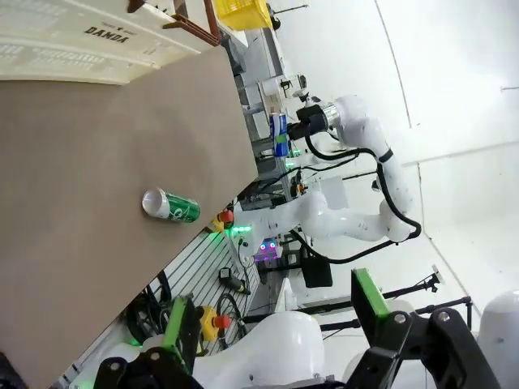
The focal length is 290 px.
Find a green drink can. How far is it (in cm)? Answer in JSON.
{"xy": [163, 204], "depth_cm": 48.8}
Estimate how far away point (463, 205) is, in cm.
442.9
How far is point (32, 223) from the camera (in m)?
0.271
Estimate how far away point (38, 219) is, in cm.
28.2
